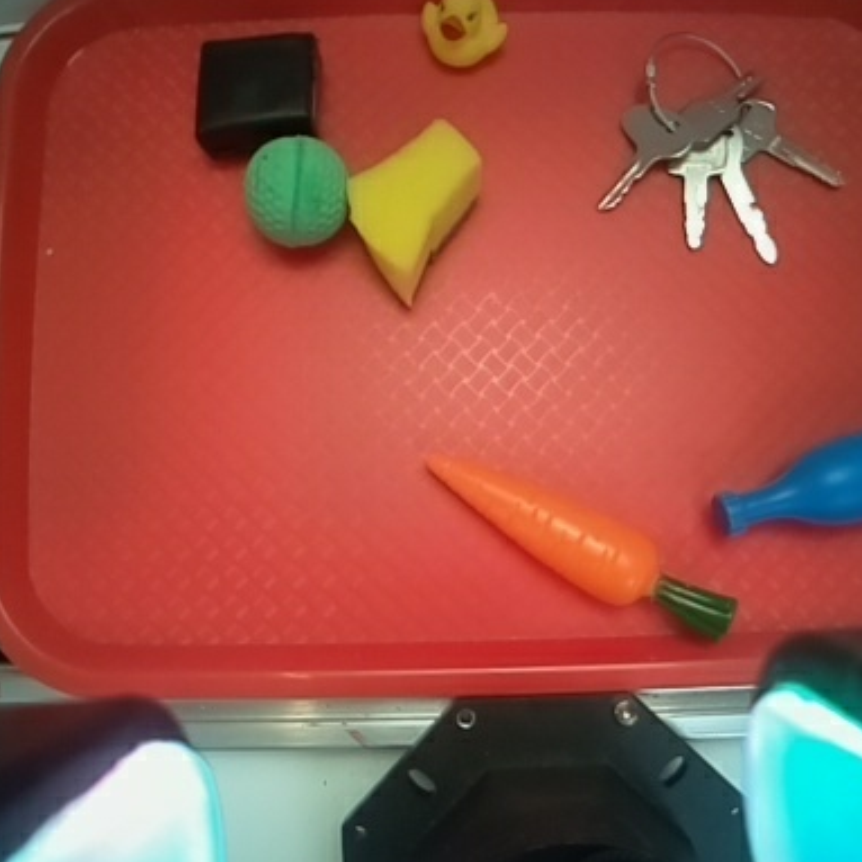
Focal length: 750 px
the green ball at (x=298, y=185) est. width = 4 cm
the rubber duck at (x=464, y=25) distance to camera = 32 cm
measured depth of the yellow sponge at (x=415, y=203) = 30 cm
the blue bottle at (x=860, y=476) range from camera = 29 cm
